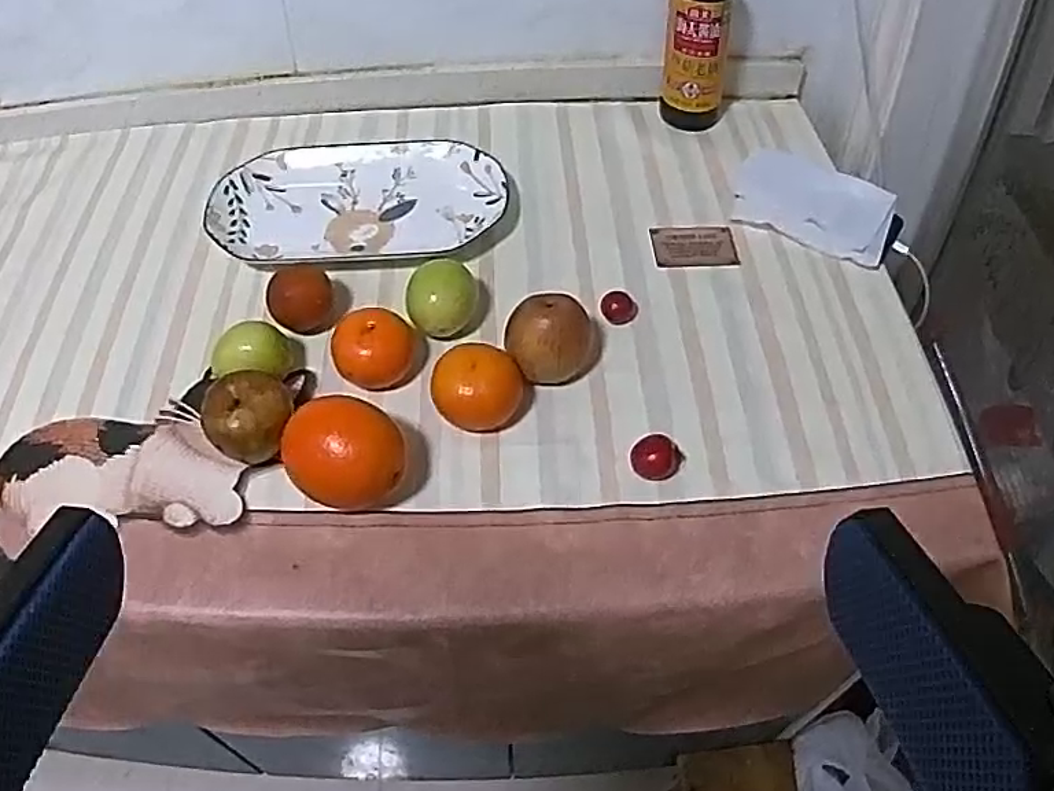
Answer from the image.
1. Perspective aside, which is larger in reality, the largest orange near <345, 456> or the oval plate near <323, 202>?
oval plate
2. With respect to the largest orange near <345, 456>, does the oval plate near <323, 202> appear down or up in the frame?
up
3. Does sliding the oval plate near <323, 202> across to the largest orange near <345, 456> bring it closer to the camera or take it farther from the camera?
closer
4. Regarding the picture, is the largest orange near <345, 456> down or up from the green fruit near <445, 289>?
down
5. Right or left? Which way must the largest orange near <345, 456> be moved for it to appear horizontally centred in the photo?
right
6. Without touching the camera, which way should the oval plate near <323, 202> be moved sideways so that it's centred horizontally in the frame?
right
